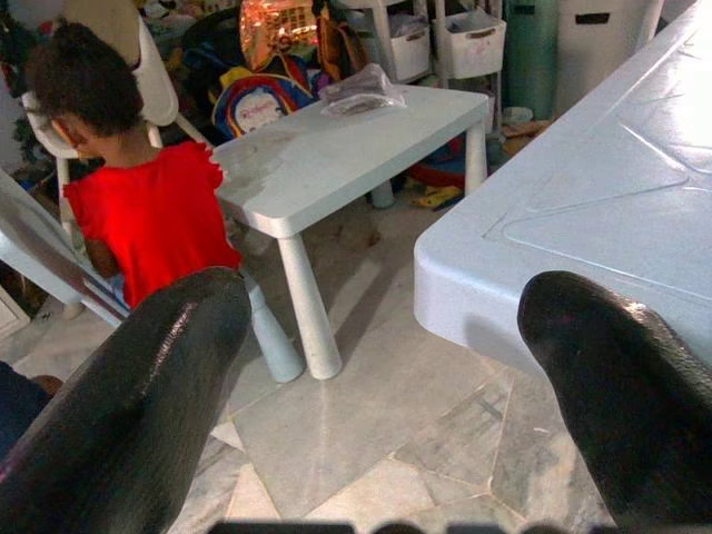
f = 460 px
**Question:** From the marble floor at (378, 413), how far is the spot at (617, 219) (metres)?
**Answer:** roughly 0.880 metres

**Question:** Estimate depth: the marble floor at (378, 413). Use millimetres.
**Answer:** roughly 1013 millimetres

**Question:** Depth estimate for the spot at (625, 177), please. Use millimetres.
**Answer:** roughly 243 millimetres

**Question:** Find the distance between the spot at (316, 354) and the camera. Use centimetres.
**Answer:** roughly 105.9 centimetres

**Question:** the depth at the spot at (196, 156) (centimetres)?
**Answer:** roughly 85.0 centimetres

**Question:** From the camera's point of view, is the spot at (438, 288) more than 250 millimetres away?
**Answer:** no

